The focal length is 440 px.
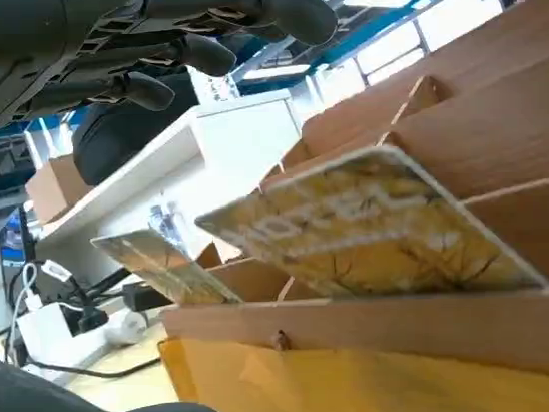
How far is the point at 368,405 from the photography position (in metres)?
0.132

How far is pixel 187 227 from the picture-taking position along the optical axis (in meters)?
0.980

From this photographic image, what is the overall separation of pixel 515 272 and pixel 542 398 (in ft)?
0.096

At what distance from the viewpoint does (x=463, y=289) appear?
0.103 metres

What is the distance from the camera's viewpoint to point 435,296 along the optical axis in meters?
0.106

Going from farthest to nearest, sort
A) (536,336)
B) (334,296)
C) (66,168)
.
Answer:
(66,168) > (334,296) > (536,336)

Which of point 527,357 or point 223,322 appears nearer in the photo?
point 527,357

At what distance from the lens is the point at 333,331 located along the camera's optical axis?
13.3cm

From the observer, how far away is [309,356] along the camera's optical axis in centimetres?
14.5

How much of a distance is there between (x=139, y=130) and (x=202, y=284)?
60.0cm

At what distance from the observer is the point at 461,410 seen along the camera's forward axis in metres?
0.111

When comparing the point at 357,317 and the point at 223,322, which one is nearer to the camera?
the point at 357,317

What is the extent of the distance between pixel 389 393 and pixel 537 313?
0.164 feet

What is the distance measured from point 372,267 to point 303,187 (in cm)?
3.6

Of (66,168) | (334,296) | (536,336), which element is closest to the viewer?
(536,336)

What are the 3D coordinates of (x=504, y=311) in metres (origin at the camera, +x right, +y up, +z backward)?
(0.047, -0.022, -0.096)

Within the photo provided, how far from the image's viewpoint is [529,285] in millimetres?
93

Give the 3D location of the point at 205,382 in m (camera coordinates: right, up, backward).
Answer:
(-0.032, -0.083, -0.199)

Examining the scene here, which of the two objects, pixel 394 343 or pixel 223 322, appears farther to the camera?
pixel 223 322

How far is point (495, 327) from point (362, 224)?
0.127ft

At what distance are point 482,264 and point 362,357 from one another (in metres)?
0.052

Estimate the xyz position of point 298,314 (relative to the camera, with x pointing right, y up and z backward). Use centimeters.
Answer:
(0.7, -3.5, -14.2)

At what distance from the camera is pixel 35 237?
4.309ft
